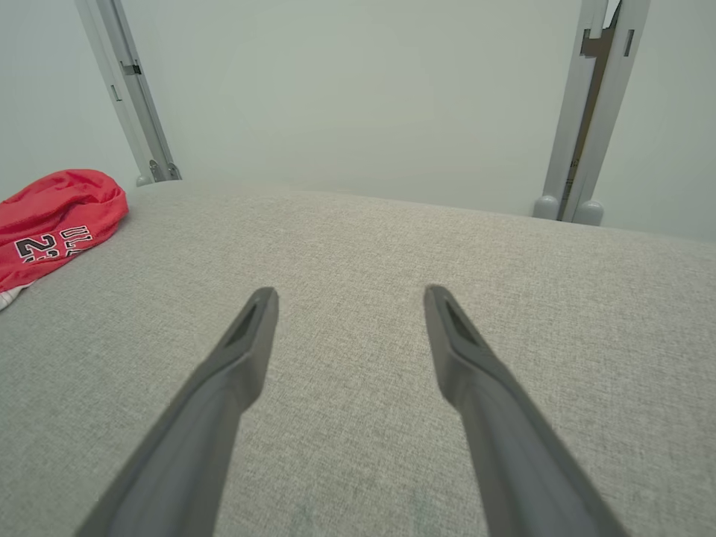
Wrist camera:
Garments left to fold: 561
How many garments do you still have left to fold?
I have 561 garments left to fold.
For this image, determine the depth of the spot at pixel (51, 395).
That's 0.214m.
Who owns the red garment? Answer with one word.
Unknown
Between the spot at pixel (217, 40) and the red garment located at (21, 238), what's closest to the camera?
The closer one is the red garment located at (21, 238).
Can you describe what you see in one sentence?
I see my two grey gripper fingers over a speckled grey surface, with a crumpled red garment on the left and pale panels with metal posts behind.
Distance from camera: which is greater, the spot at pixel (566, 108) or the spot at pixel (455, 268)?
I'd go with the spot at pixel (566, 108).
